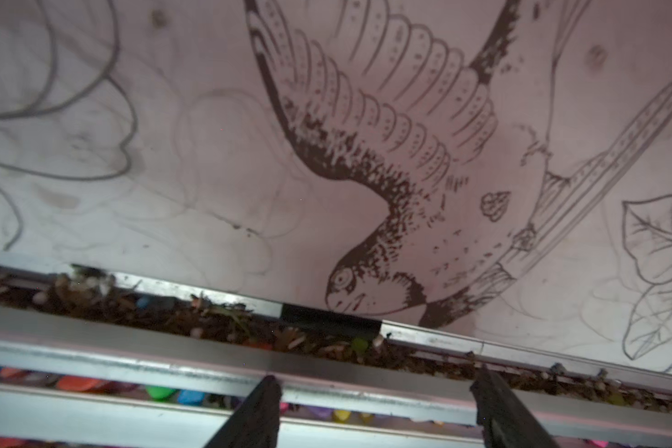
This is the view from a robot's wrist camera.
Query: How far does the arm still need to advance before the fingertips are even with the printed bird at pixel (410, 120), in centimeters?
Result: approx. 1.1 centimeters
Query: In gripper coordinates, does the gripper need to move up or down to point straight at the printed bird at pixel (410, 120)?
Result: up
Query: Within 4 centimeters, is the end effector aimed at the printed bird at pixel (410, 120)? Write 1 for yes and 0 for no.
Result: 0
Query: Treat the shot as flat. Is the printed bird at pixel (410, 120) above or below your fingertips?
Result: above
